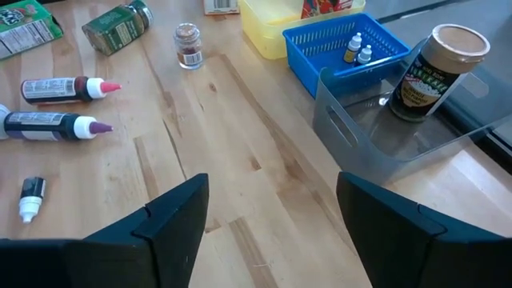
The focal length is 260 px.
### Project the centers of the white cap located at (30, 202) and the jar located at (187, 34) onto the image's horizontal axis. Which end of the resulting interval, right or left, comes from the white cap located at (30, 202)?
left

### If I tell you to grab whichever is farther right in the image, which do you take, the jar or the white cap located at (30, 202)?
the jar

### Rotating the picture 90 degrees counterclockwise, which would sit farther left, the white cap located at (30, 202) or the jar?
the jar

